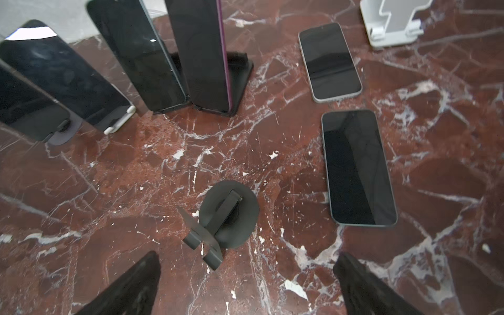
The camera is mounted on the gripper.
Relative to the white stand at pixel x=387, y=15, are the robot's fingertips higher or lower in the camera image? Lower
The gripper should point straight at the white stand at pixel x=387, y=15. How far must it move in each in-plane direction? 22.3 cm right, 14.9 cm up
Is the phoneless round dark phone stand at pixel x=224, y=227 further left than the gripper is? Yep
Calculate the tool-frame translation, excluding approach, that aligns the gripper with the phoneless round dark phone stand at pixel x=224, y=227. 2.6 cm left, 10.0 cm down
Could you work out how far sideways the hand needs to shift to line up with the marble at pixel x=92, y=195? 26.1 cm left
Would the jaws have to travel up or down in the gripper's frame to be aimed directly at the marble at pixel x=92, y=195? Down
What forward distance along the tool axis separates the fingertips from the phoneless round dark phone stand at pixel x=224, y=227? 11.5 cm
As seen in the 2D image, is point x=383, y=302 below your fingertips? Yep
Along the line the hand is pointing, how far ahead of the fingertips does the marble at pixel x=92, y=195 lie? 18.8 cm
